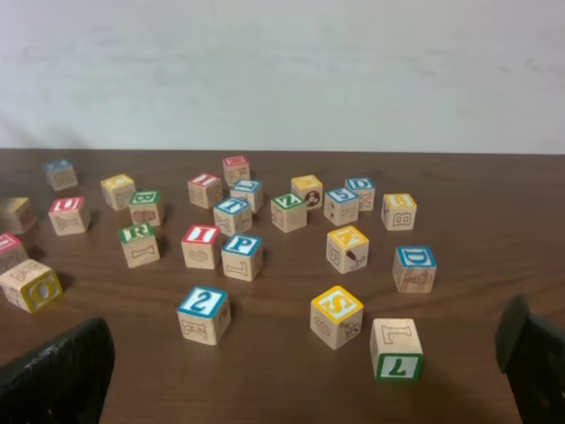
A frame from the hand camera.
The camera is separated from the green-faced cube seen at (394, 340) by 0.258 m.
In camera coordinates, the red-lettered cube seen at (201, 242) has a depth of 0.352 m.
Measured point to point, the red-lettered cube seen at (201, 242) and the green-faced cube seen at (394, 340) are 0.191 m apart.
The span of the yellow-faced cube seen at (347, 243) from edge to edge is 0.039 m.
